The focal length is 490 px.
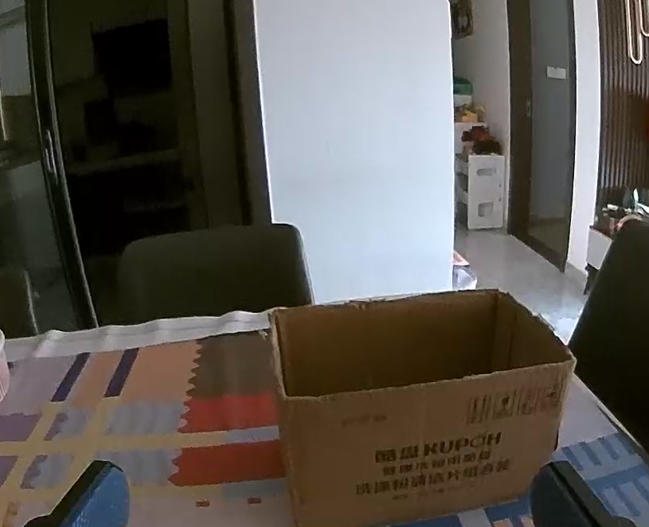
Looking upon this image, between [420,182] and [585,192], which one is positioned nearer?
[420,182]

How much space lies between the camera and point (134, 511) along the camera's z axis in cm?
40.4

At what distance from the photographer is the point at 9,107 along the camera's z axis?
4.770 feet

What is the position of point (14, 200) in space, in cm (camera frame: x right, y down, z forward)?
(-116.0, -27.3, 157.5)

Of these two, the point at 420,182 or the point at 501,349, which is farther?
the point at 420,182

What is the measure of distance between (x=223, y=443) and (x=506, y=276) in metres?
2.638

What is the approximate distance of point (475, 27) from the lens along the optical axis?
3.771 m

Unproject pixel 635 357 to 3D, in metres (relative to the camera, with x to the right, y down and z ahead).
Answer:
(0.582, 0.157, 0.769)

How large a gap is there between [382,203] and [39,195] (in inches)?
48.45

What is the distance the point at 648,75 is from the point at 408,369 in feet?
8.729

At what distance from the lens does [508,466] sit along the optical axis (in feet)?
1.206

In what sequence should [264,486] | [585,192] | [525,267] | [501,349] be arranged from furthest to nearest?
[525,267] → [585,192] → [501,349] → [264,486]

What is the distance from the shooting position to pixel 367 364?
1.575ft

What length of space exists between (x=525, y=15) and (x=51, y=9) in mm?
3144

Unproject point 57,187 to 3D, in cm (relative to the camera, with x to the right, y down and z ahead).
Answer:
(-94.8, -29.7, 155.7)

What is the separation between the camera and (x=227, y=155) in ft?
5.312

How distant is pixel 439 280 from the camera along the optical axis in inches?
66.35

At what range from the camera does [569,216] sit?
2725 mm

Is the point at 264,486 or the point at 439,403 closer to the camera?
the point at 439,403

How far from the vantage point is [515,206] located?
3.632 metres

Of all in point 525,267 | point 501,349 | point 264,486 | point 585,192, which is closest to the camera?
point 264,486

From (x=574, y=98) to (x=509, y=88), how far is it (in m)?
0.948

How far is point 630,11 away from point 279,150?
2.100 meters
